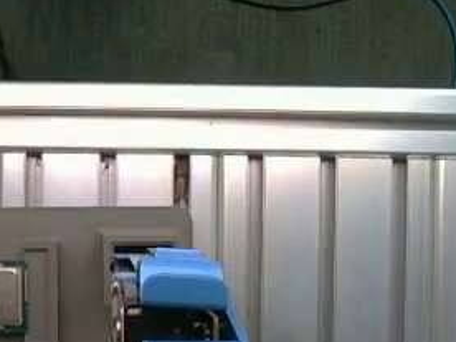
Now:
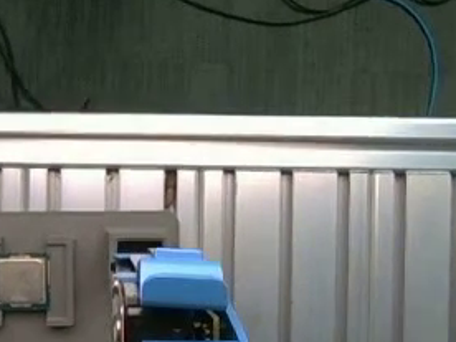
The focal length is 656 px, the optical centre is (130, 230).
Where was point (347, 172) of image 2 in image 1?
[404, 158]
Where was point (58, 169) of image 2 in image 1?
[39, 154]
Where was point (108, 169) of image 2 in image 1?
[101, 154]
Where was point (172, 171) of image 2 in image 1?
[182, 156]
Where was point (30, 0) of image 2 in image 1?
out of view
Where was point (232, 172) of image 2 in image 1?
[259, 158]
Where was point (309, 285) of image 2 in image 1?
[357, 300]
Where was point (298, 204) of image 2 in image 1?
[342, 198]
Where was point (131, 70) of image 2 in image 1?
[130, 57]
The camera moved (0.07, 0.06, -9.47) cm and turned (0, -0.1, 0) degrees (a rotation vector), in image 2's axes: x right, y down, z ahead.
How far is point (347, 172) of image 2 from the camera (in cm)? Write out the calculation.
In image 1: (404, 158)
Lens distortion: small
Corrected for the turn = (404, 158) rotated by (0, 0.1, 0) degrees = (405, 158)
Shift in x = 405 - 347 = 58 px
Pixels from centre = 405 - 130 = 275 px
Depth = (focal length × move right - pixels from centre × move ahead) / shift = (656 × 0.07 - 275 × (-9.47)) / 58 = (45.92 - (-2604.25)) / 58 = 2650.17 / 58 = 45.7 cm
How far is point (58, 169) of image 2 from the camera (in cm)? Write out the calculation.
In image 1: (39, 154)
Lens distortion: small
Corrected for the turn = (39, 154) rotated by (0, 0.1, 0) degrees = (40, 154)
Shift in x = 40 - 58 = -18 px
Pixels from centre = 40 - 130 = -90 px
Depth = (focal length × move right - pixels from centre × move ahead) / shift = (656 × 0.07 - (-90) × (-9.47)) / (-18) = (45.92 - 852.3) / (-18) = -806.38 / (-18) = 44.8 cm
